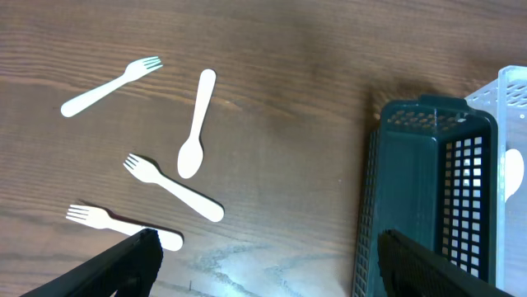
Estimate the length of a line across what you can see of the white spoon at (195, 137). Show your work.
Actual span ~ 16.0 cm
Edge pixels: (184, 177), (214, 71)
Apparent span = sqrt((214 - 184)**2 + (177 - 71)**2) = 110 px
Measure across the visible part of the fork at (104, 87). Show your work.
Actual span ~ 16.3 cm
Edge pixels: (61, 112), (158, 58)
Apparent span = sqrt((158 - 61)**2 + (112 - 58)**2) = 111 px
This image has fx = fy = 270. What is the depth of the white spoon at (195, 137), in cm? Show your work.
Distance = focal length * actual span / apparent span = 270 * 16.0 / 110 = 39.3 cm
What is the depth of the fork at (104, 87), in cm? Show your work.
Distance = focal length * actual span / apparent span = 270 * 16.3 / 111 = 39.6 cm
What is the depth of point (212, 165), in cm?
37.8
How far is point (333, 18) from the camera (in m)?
0.409
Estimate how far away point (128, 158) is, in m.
0.379
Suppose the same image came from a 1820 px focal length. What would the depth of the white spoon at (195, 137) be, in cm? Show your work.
Distance = focal length * actual span / apparent span = 1820 * 16.0 / 110 = 264.7 cm
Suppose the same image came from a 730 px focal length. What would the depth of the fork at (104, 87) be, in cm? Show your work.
Distance = focal length * actual span / apparent span = 730 * 16.3 / 111 = 107.2 cm
